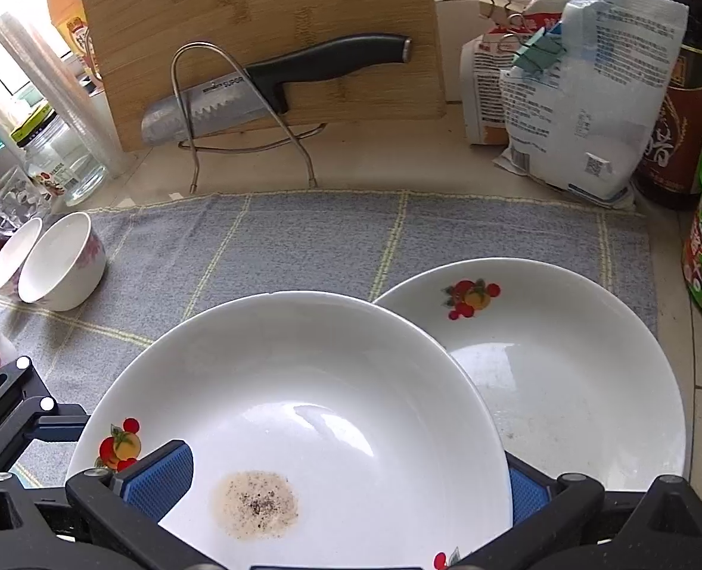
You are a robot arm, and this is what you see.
### Distance to the spot at pixel (685, 356) exceeds distance to the spot at pixel (388, 385) by how much?
Looks like 0.051 metres.

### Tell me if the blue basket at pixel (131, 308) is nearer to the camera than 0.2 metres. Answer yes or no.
This image doesn't seem to have a blue basket in it.

### Estimate the distance between the camera and the spot at pixel (24, 72).
It's about 0.391 metres away.

### Determine whether the grey checked cloth at pixel (292, 246) is positioned at a distance of less than 0.62 metres from the camera. Answer yes or no.
Yes.

